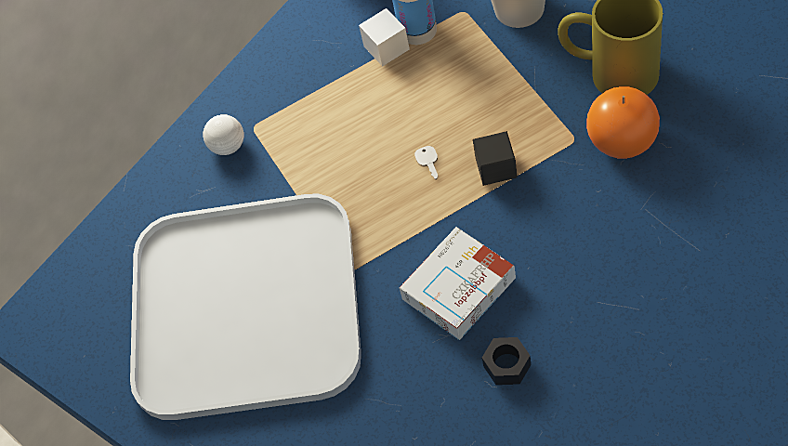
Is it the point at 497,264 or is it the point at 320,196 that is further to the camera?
the point at 320,196

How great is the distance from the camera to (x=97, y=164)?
5.876ft

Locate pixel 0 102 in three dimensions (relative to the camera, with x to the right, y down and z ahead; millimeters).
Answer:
(-483, -148, 1580)

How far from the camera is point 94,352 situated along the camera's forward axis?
1271mm

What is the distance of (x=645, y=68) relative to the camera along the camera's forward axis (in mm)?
1302

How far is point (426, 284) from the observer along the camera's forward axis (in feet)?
4.037

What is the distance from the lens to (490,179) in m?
1.302

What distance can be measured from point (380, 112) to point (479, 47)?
5.23 inches

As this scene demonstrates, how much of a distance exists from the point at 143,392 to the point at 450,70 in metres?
0.473

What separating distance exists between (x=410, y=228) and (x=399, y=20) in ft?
0.809

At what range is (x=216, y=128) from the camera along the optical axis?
134.3cm

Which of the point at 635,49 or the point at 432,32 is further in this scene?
the point at 432,32

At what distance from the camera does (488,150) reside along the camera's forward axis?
1.289 meters

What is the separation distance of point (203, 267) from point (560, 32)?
438 millimetres

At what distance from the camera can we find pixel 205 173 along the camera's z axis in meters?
1.367

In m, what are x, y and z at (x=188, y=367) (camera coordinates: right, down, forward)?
(-0.199, 0.140, 1.243)
